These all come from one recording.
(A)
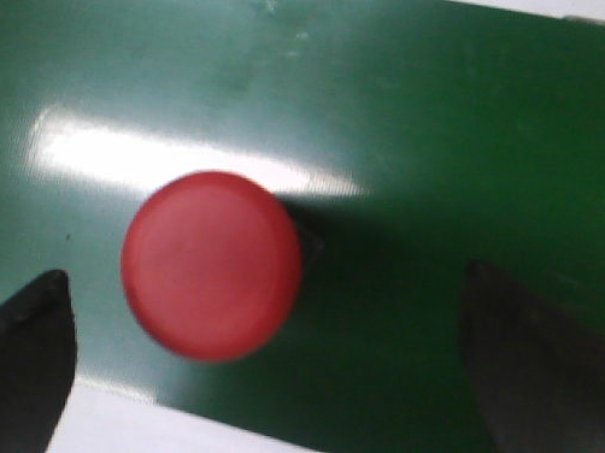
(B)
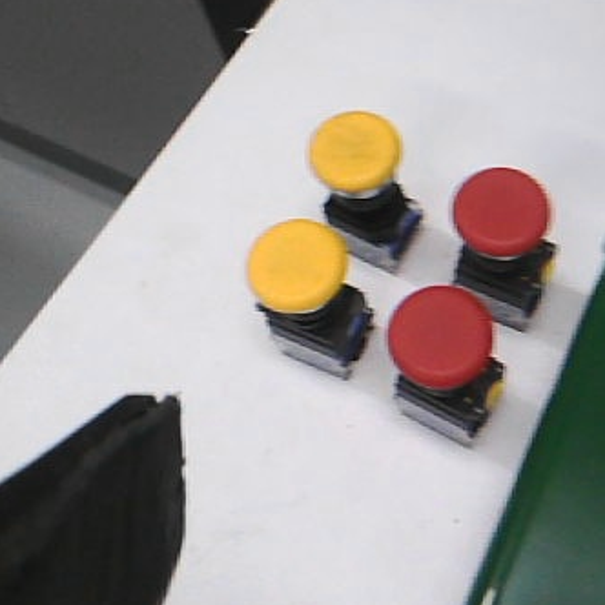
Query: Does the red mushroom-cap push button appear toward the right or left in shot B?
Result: Right
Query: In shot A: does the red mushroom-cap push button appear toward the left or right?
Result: Left
